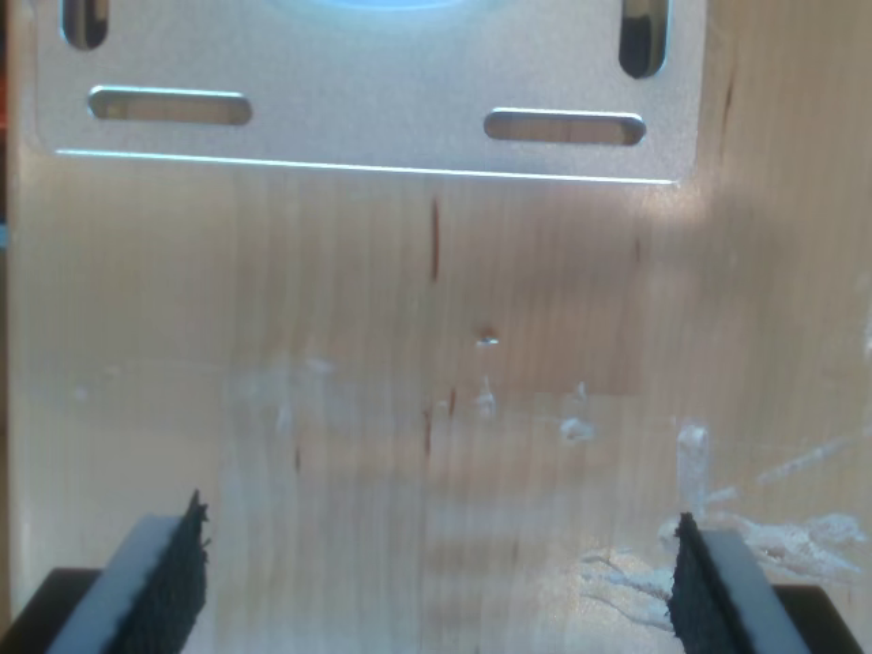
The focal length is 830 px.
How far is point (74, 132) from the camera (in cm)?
16.1
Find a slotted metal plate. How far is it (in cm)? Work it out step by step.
Location: (369, 130)
Edges: (29, 92), (701, 92)
Size in the image = 701 - 29 = 672 px
Real size ≈ 12.9 cm
Distance from the camera = focal length * real size / size in the image = 830 * 12.9 / 672 = 15.9 cm
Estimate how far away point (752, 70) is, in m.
0.163
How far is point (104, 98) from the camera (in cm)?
16.0
